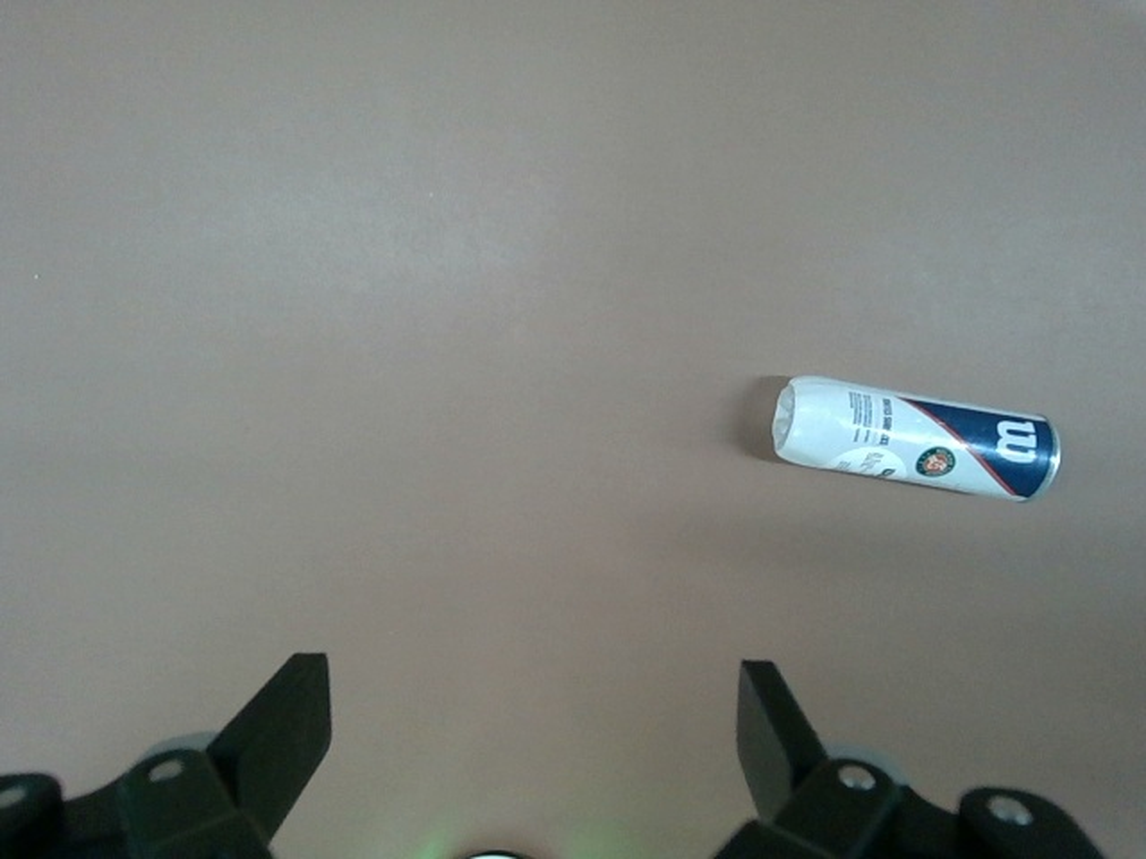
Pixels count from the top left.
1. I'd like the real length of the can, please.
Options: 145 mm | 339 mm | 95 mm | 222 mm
222 mm
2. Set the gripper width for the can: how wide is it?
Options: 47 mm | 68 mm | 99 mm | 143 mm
68 mm
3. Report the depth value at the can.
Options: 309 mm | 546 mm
546 mm
